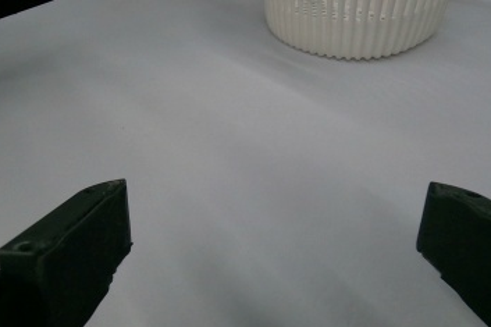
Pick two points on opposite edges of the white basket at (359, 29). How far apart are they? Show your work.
Real size: about 12.8 cm
Opposite edges: (270, 29), (436, 29)
Apparent size = 436 - 270 = 166 px
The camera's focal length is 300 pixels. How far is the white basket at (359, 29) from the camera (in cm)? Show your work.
Distance = focal length * real size / apparent size = 300 * 12.8 / 166 = 23.1 cm
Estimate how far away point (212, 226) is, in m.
0.154
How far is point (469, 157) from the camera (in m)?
0.157
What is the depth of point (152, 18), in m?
0.358
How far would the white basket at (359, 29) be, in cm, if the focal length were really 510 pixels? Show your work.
Distance = focal length * real size / apparent size = 510 * 12.8 / 166 = 39.3 cm
